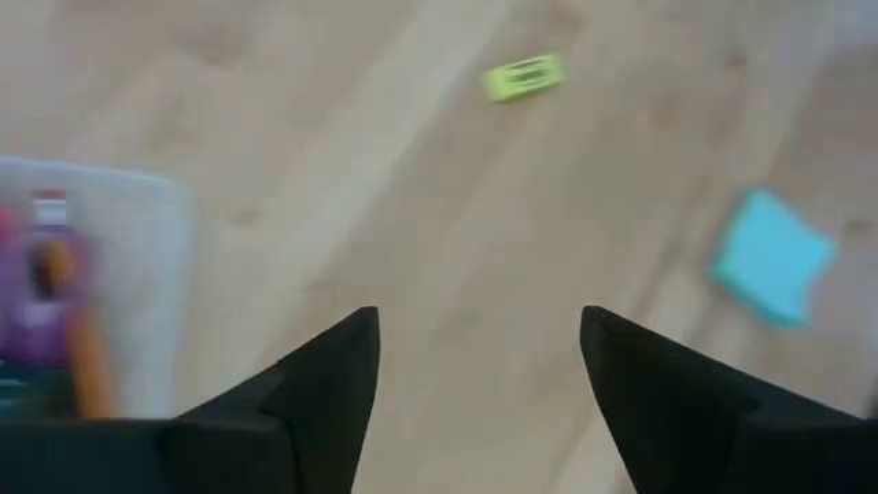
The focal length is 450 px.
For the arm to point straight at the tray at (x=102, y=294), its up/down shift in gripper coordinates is 0.040 m down.
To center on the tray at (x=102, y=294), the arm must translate left.
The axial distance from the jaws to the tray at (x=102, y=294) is 0.102 m.
